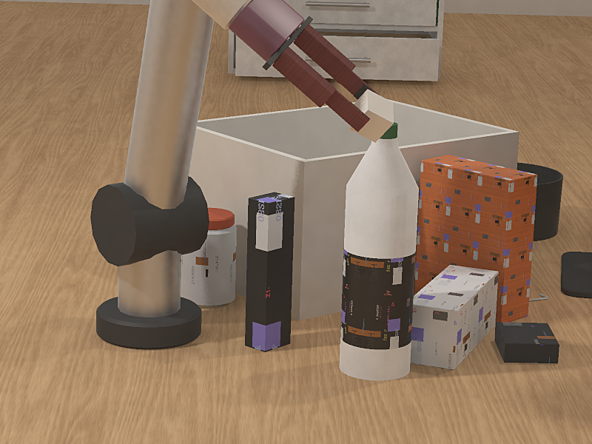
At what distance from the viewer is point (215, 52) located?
4.487m

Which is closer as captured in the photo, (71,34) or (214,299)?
(214,299)

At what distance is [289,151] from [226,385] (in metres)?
0.633

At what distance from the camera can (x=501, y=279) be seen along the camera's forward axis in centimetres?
224.3

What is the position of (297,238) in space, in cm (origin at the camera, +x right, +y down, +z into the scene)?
(0.2, 2.2, 222.8)

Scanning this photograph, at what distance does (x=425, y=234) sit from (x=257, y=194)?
24.5 cm

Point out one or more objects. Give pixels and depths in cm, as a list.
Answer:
- jar (212, 264): 226.9 cm
- box (477, 226): 225.8 cm

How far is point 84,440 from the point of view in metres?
1.818

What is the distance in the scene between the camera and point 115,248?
82.93 inches

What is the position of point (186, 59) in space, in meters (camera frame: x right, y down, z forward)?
(-0.133, -0.196, 2.007)

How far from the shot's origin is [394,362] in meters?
2.030

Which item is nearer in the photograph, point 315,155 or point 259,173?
point 259,173

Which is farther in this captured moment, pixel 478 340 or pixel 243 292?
pixel 243 292

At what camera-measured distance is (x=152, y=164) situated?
2064 mm

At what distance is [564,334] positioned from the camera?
87.69 inches

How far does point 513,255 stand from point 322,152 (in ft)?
1.493

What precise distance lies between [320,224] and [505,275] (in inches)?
10.20

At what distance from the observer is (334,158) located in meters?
2.225
